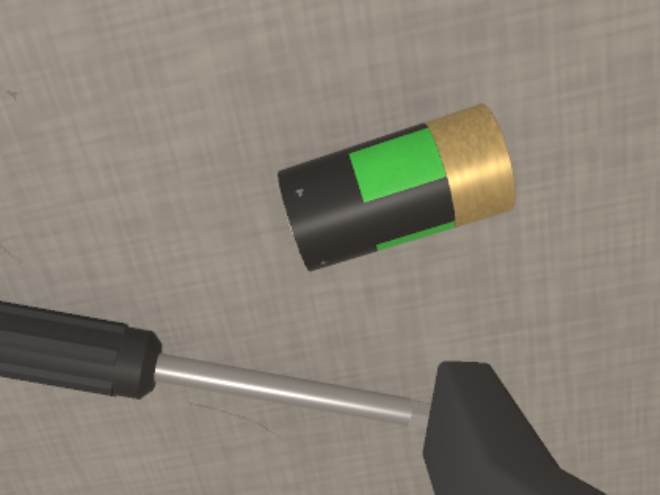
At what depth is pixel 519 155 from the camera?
169 mm

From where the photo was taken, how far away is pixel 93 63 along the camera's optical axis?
6.07 inches

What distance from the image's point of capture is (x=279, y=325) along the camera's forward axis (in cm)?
18.2

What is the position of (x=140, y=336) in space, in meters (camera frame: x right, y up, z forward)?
(-0.052, -0.024, 0.168)

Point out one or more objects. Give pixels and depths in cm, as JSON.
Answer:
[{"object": "battery", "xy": [398, 187], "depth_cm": 14.3}, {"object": "screwdriver", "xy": [94, 354], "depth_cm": 16.0}]

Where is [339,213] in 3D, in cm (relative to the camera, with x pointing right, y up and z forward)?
(0.2, 0.7, 14.4)

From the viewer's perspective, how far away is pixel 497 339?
18.7 centimetres

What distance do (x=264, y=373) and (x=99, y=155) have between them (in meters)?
0.073

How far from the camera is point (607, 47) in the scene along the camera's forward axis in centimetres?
16.1

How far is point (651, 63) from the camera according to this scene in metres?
0.163

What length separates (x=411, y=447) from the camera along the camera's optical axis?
7.83 inches

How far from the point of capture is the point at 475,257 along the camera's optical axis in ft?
0.583
